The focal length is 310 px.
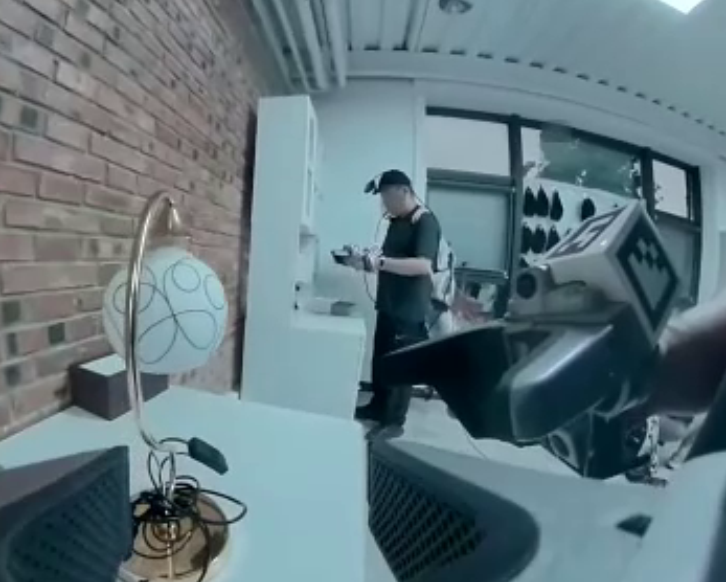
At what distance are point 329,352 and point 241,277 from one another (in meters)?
0.595

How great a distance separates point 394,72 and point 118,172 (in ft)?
8.365

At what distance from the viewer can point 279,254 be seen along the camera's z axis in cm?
147.7

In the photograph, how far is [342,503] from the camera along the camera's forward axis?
434 millimetres

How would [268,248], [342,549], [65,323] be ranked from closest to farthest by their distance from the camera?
1. [342,549]
2. [65,323]
3. [268,248]

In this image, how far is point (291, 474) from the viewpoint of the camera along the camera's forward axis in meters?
0.477

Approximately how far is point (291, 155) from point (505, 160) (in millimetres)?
2291

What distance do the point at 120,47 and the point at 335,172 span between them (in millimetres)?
2111

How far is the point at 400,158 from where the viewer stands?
2593 mm

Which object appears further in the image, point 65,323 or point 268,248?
point 268,248

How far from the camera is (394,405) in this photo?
2.066 metres

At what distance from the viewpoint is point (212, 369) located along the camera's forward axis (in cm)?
122.4

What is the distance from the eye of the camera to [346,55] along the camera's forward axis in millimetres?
2365

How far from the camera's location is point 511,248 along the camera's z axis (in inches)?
116.74

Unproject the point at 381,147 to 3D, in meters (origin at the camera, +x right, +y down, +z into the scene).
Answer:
(0.199, -1.168, 2.568)

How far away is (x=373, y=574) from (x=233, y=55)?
7.155 ft

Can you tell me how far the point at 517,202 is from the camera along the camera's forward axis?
2936 millimetres

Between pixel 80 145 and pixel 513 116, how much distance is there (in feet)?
11.364

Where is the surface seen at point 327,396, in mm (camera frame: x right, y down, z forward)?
(-159, 529, 1547)

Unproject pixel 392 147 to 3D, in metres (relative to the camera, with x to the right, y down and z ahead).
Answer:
(0.284, -1.167, 2.580)

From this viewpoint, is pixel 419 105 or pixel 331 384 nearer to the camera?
pixel 331 384

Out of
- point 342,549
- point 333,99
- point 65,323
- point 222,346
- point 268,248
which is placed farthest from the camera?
point 333,99

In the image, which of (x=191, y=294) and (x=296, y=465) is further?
(x=296, y=465)
